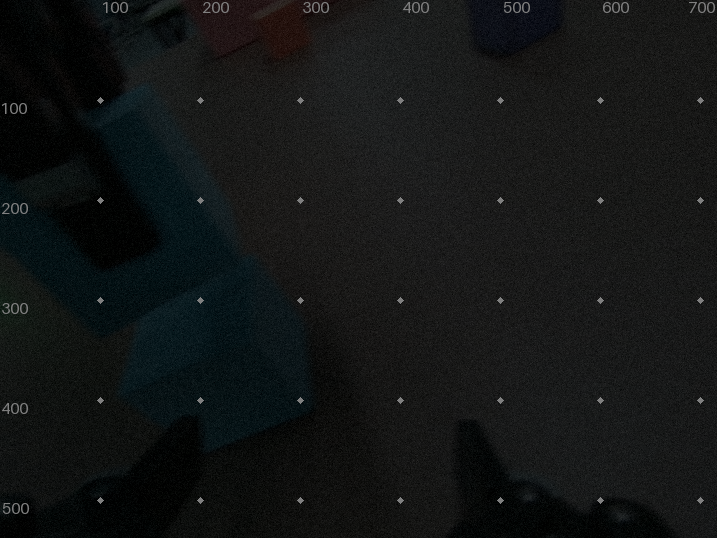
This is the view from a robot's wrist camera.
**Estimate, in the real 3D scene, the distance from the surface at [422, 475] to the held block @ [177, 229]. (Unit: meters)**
0.130 m

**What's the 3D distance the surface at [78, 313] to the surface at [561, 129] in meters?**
0.295 m

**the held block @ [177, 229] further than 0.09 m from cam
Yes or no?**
yes

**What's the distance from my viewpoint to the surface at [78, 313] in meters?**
0.149 m

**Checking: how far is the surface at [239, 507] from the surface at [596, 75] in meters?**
0.365 m

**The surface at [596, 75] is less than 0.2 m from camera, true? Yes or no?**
no

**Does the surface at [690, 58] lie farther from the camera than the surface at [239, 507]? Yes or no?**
yes

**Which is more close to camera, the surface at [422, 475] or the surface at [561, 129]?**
the surface at [422, 475]

